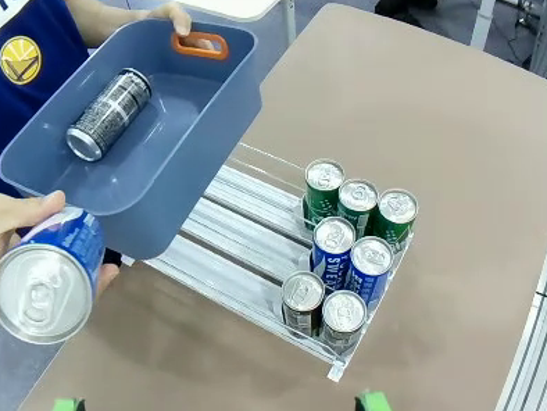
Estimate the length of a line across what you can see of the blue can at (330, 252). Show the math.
Actual size ≈ 4.4 cm
Edges: (313, 249), (348, 256)
Size in pixels = √((348 − 313)² + (256 − 249)²) = 36 px
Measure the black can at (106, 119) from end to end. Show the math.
Actual size ≈ 12.8 cm
Edges: (77, 153), (144, 75)
Size in pixels = √((144 − 77)² + (153 − 75)²) = 103 px
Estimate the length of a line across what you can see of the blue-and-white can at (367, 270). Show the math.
Actual size ≈ 4.8 cm
Edges: (350, 268), (390, 274)
Size in pixels = √((390 − 350)² + (274 − 268)²) = 40 px
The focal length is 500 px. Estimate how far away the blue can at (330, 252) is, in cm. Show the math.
Distance = focal length × actual size ÷ size in pixels = 500 × 4.4 ÷ 36 = 61.1 cm
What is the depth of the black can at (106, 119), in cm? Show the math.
Distance = focal length × actual size ÷ size in pixels = 500 × 12.8 ÷ 103 = 62.1 cm
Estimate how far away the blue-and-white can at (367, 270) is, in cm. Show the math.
Distance = focal length × actual size ÷ size in pixels = 500 × 4.8 ÷ 40 = 60.0 cm
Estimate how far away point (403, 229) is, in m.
0.605
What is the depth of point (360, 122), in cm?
84.6
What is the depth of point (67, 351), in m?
0.725
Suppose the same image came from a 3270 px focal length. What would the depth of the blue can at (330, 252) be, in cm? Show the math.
Distance = focal length × actual size ÷ size in pixels = 3270 × 4.4 ÷ 36 = 399.7 cm
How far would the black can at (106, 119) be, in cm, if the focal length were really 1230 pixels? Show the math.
Distance = focal length × actual size ÷ size in pixels = 1230 × 12.8 ÷ 103 = 152.9 cm
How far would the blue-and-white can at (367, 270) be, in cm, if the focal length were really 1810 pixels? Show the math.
Distance = focal length × actual size ÷ size in pixels = 1810 × 4.8 ÷ 40 = 217.2 cm
